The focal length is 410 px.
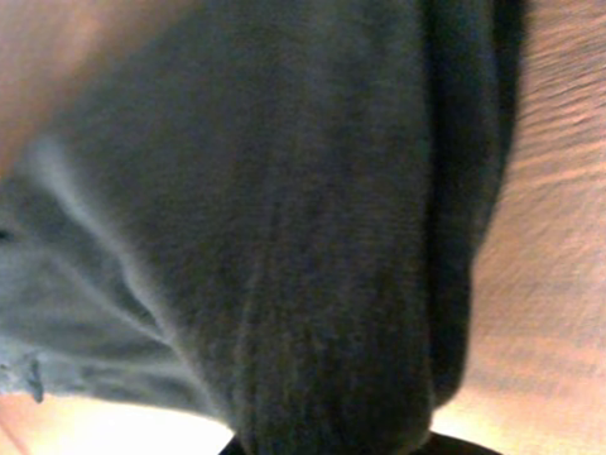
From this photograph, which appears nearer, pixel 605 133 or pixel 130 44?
pixel 605 133

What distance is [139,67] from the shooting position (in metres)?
0.15

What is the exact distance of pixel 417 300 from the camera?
12.2cm

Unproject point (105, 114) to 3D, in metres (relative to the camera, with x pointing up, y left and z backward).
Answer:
(0.049, 0.085, -0.177)

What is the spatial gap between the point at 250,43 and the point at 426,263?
0.08m

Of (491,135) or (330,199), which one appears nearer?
(491,135)

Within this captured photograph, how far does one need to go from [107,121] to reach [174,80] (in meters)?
0.05

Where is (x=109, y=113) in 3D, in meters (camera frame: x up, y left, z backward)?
(0.049, 0.082, -0.175)

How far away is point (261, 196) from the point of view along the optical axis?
143 mm

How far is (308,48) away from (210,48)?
37 mm

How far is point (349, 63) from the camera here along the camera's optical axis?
106mm

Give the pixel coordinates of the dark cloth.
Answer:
(292, 229)

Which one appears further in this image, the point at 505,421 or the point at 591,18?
the point at 505,421

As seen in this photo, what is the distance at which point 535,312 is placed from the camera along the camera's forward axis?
0.373ft

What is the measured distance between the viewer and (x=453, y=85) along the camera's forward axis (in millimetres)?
98

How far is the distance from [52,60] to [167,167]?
0.244 feet

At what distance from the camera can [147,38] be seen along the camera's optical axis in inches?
5.64

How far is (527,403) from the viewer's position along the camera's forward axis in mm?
129
